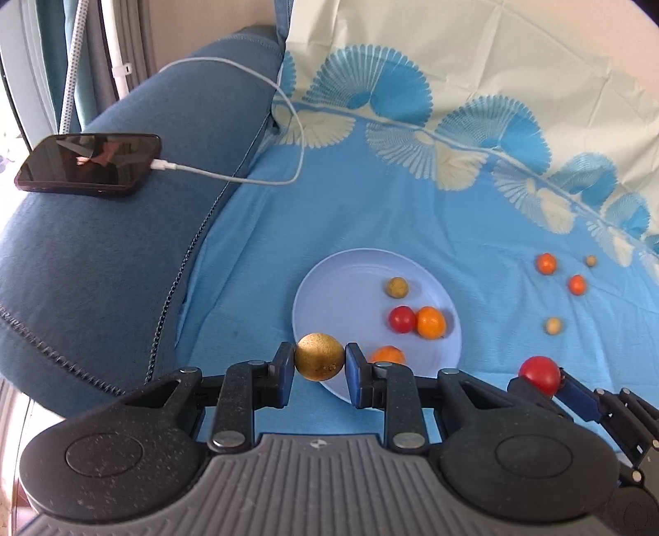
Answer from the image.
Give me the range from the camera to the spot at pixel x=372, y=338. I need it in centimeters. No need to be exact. 34cm
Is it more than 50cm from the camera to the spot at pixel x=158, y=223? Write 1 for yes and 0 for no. 0
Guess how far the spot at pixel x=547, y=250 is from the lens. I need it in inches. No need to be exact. 19in
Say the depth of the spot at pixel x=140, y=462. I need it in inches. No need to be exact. 2in
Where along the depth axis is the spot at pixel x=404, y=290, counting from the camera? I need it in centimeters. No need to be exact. 36cm
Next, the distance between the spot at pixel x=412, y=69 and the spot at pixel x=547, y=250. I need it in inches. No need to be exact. 17in
